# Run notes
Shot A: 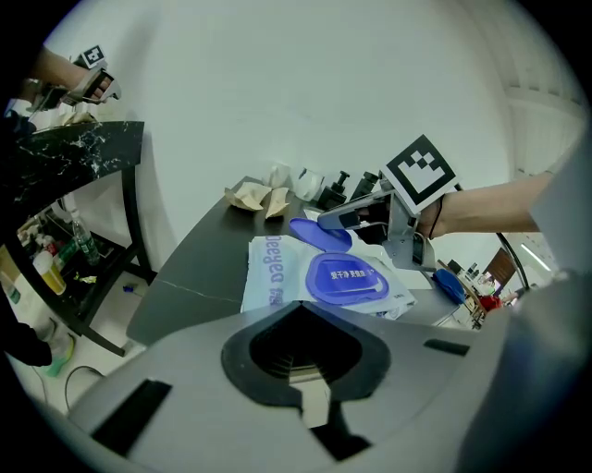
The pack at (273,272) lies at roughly 11.6 cm from the camera.
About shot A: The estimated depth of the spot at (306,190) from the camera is 40.4 cm.
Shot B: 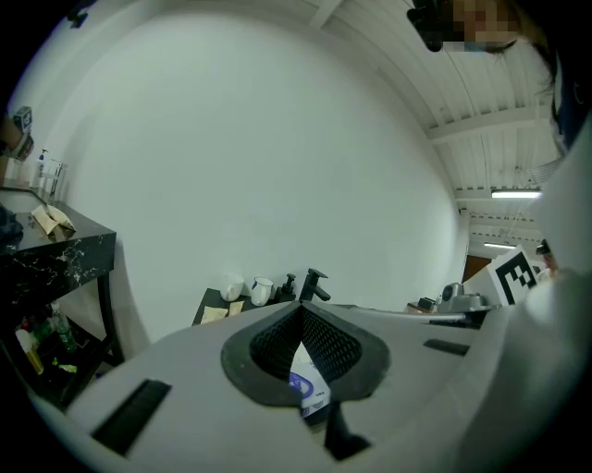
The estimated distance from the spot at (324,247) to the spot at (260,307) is 34.7 cm.
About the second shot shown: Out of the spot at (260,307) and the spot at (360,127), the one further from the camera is the spot at (360,127).
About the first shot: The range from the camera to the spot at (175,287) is 8.0 cm.
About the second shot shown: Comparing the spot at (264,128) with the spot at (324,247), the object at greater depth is the spot at (324,247).
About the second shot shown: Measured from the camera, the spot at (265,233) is 48.9 cm away.
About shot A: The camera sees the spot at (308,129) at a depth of 35.8 cm.
